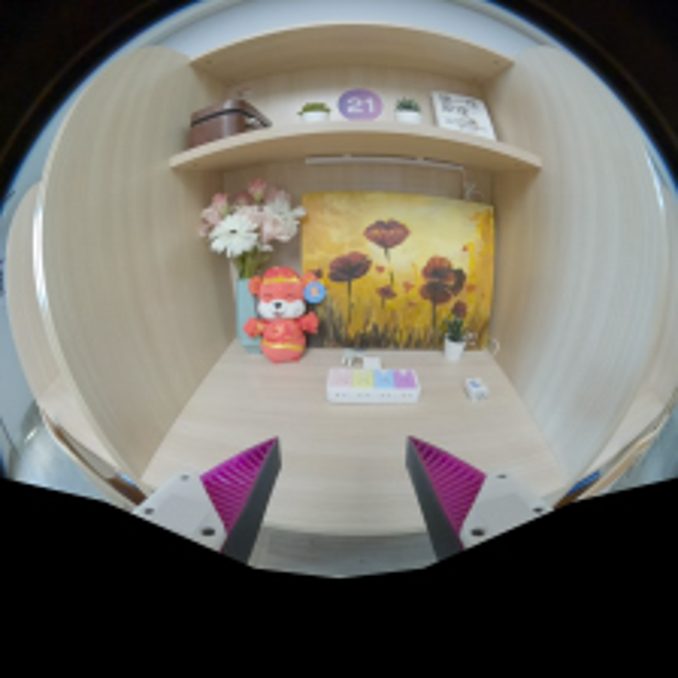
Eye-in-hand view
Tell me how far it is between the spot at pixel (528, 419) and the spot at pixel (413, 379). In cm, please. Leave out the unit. 27.4
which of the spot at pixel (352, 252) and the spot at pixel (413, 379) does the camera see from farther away spot at pixel (352, 252)
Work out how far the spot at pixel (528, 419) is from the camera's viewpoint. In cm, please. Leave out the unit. 42.7
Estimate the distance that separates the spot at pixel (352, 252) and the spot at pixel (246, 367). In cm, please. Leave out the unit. 38.7
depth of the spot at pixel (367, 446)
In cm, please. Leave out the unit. 41.9
